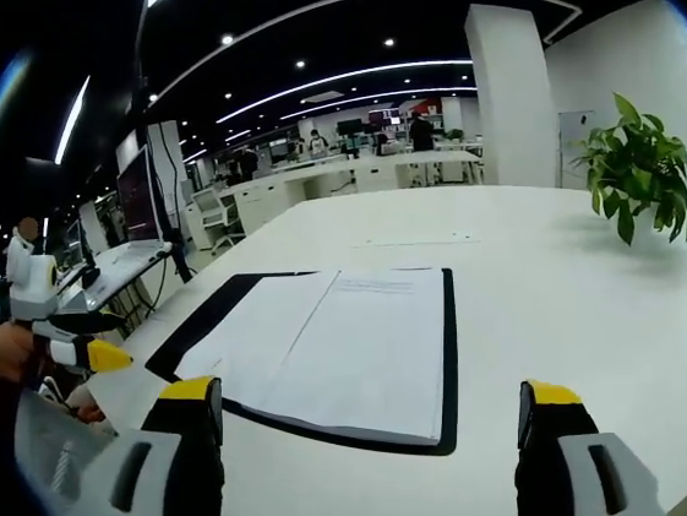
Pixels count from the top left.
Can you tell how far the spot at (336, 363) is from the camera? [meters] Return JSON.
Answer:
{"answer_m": 0.27}
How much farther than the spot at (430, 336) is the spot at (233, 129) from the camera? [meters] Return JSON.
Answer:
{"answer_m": 4.96}
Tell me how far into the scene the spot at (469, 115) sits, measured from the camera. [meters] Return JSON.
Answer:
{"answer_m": 5.40}
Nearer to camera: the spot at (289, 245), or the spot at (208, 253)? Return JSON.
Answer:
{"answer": "spot at (289, 245)"}
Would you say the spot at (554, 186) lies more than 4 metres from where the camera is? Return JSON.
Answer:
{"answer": false}
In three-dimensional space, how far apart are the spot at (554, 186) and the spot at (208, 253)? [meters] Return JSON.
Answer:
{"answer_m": 4.41}
